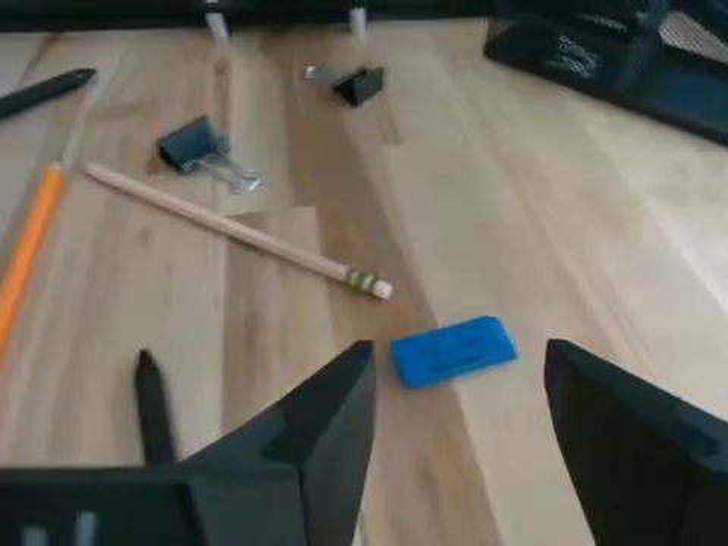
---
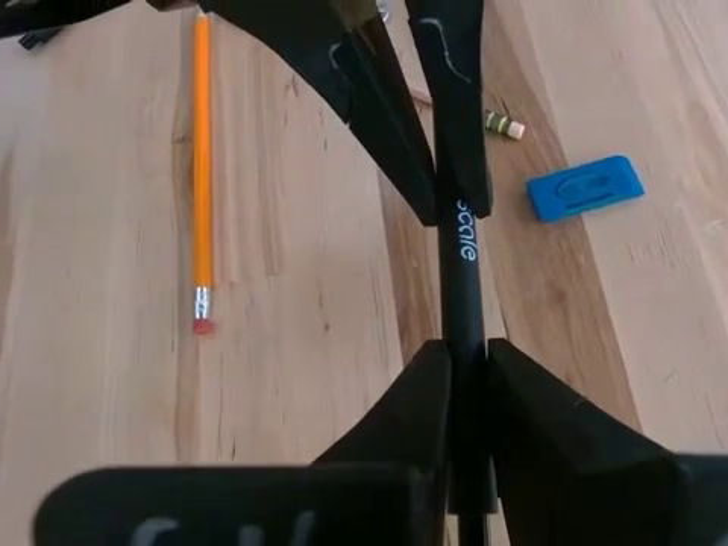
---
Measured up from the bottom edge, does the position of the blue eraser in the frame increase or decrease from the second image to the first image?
decrease
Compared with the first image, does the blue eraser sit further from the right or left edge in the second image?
left
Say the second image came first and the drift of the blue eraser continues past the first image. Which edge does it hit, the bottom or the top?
the bottom
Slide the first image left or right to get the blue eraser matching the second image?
right
